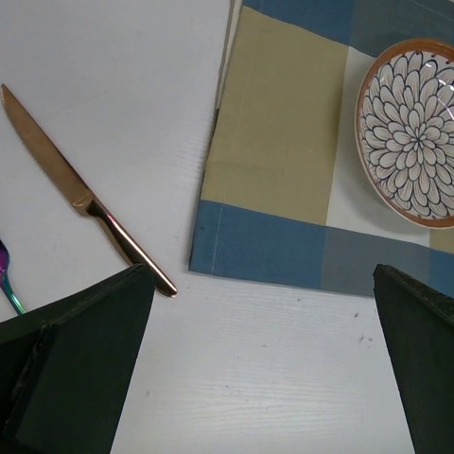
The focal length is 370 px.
Operator: Left or right of the gripper: the patterned plate seen at 430,139?
Robot: Right.
Operator: How much space is there between your fingertips and the knife seen at 45,153?
Robot: 247 millimeters.
Operator: Quick sanity check: is the placemat seen at 291,215 closer than 500 millimeters to the end effector tips? (Y/N)
Robot: Y.
Operator: Depth of the patterned plate seen at 430,139 from the viewer?
Robot: 426 millimeters.
